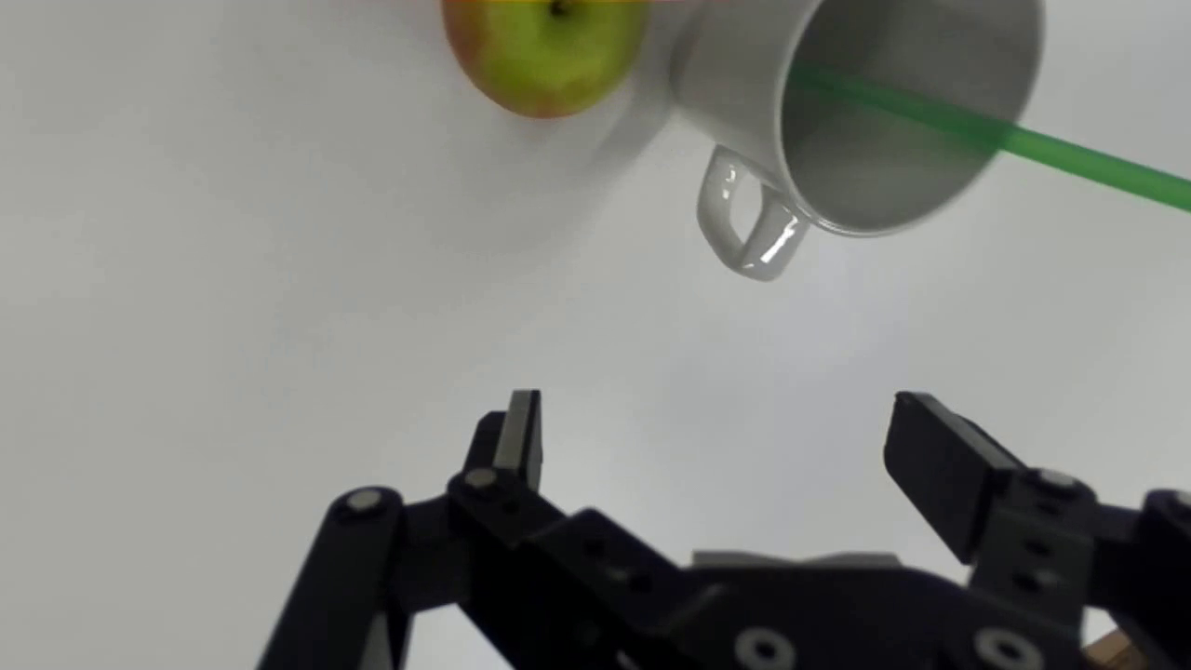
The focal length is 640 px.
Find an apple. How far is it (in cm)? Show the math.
Position in the image: (548, 60)
Endpoints: (457, 59), (634, 59)
Span in the image = 634 - 457 = 177 px
Actual span ~ 5.7 cm
Depth = focal length * actual span / span in the image = 640 * 5.7 / 177 = 20.6 cm
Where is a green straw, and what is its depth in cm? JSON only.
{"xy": [1088, 163], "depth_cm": 16.8}
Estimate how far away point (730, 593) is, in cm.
7.9
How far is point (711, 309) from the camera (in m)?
0.328
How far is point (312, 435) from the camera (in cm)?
30.2
